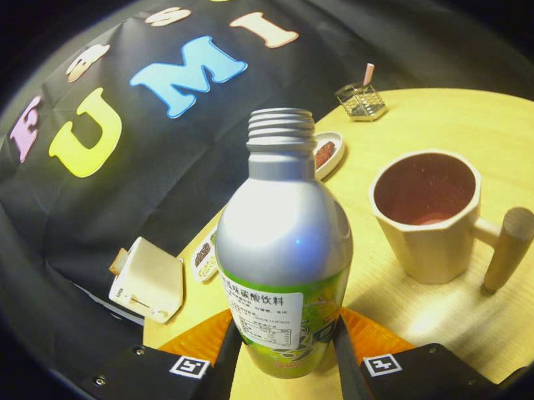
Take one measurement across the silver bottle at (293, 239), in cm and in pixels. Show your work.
Real size ~ 5.6 cm
Edges: (217, 256), (349, 227)
Apparent size = sqrt((349 - 217)**2 + (256 - 227)**2) = 135 px
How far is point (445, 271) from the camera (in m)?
0.140
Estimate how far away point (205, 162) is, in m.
0.624
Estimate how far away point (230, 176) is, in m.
0.676
